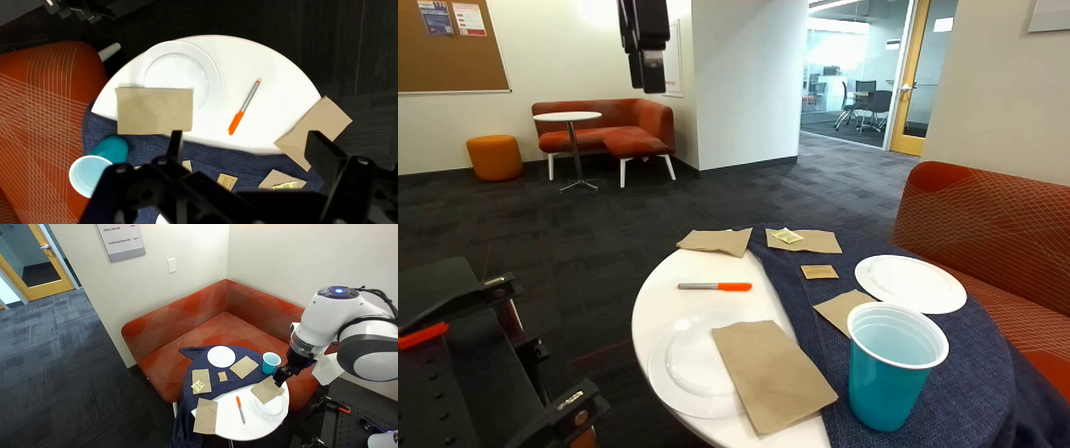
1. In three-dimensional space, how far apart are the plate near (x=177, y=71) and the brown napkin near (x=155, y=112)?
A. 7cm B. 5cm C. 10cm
C
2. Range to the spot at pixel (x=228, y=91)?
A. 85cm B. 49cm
B
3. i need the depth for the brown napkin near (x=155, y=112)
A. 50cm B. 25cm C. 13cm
A
